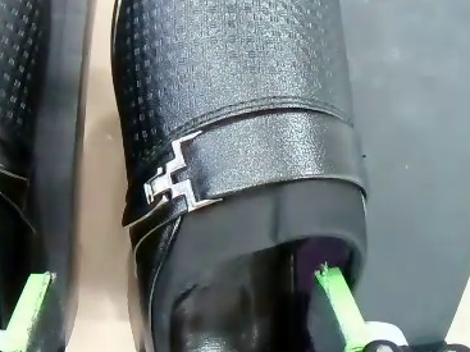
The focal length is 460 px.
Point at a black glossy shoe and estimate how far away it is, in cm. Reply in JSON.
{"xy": [231, 80], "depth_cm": 14.0}
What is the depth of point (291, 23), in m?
0.145
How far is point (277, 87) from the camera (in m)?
0.137
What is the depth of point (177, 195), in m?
0.140
